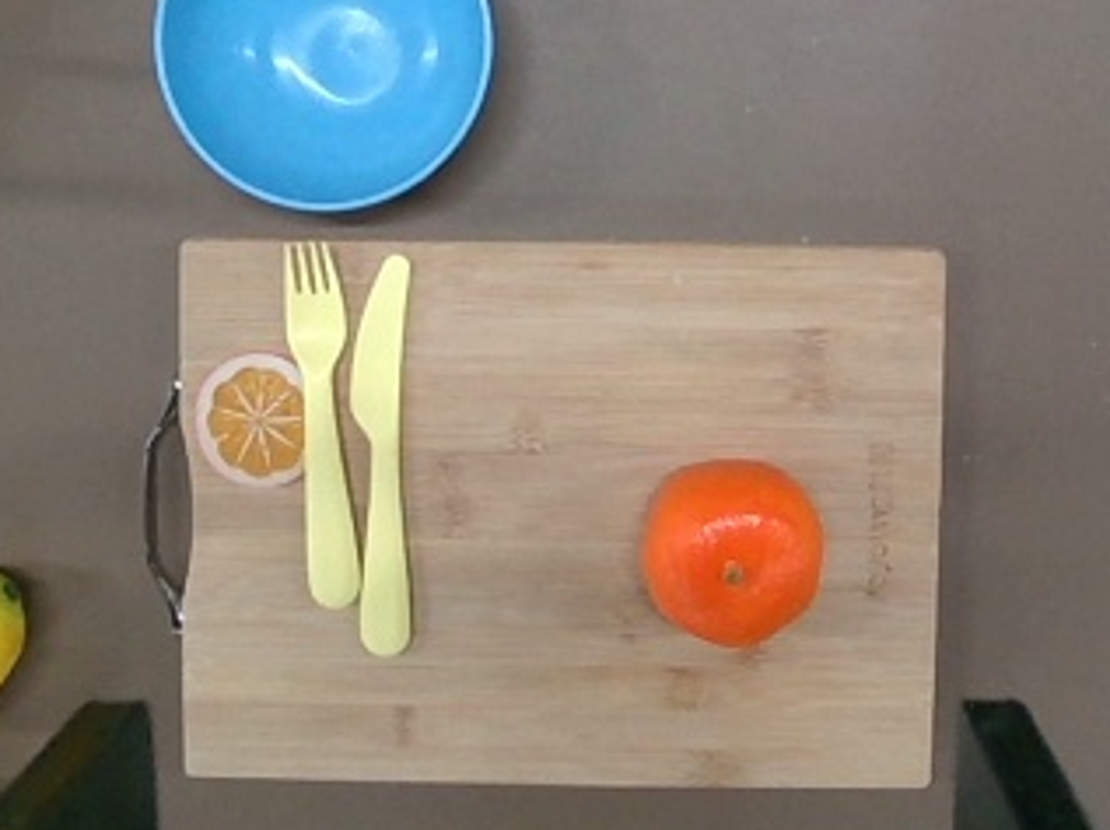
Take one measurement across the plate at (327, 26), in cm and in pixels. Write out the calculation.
Actual size ≈ 13.4 cm
Opposite edges: (155, 42), (491, 42)
Apparent size = 491 − 155 = 336 px
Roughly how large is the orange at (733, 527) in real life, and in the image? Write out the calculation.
Actual size ≈ 7.3 cm
Opposite edges: (733, 460), (733, 646)
Apparent size = 646 − 460 = 186 px
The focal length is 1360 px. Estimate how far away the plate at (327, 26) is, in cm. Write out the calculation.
Depth = focal length × actual size ÷ apparent size = 1360 × 13.4 ÷ 336 = 54.2 cm
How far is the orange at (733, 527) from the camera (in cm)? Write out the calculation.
Depth = focal length × actual size ÷ apparent size = 1360 × 7.3 ÷ 186 = 53.4 cm
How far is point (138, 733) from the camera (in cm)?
14.6
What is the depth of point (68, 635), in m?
0.603
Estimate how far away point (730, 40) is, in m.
0.590
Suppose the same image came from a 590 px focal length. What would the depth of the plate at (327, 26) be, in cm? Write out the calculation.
Depth = focal length × actual size ÷ apparent size = 590 × 13.4 ÷ 336 = 23.5 cm
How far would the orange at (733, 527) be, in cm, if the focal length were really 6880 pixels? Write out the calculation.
Depth = focal length × actual size ÷ apparent size = 6880 × 7.3 ÷ 186 = 270.0 cm
